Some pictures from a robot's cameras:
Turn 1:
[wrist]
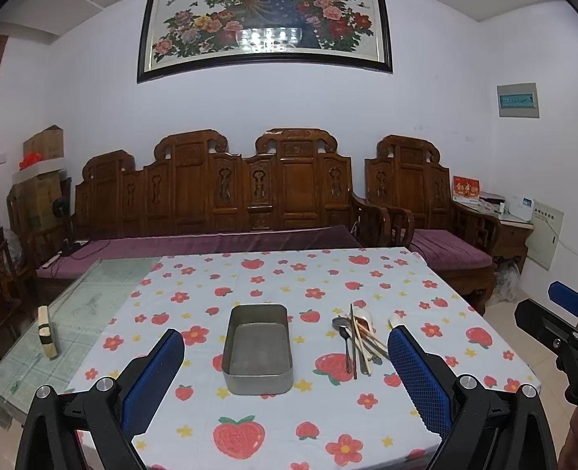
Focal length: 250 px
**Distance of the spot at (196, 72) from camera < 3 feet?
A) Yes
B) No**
B

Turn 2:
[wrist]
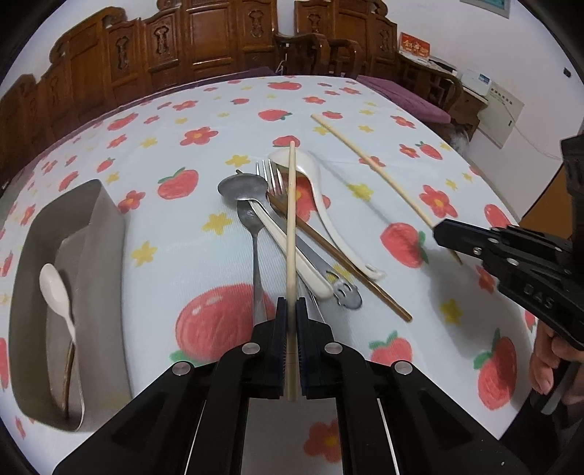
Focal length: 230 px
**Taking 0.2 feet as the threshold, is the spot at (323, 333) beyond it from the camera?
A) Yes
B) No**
A

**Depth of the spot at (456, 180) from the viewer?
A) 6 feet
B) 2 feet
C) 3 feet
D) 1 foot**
D

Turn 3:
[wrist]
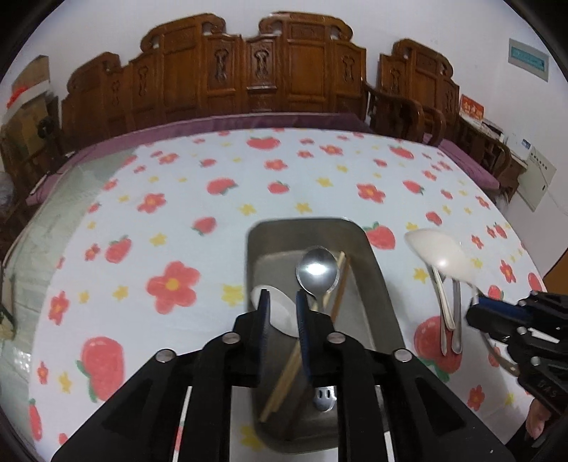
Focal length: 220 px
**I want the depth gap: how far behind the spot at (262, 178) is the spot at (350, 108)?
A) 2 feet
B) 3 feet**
A

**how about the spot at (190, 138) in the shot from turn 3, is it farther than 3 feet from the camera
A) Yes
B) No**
B

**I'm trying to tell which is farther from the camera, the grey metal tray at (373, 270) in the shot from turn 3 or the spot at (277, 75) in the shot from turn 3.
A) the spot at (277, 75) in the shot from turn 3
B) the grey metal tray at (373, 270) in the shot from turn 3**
A

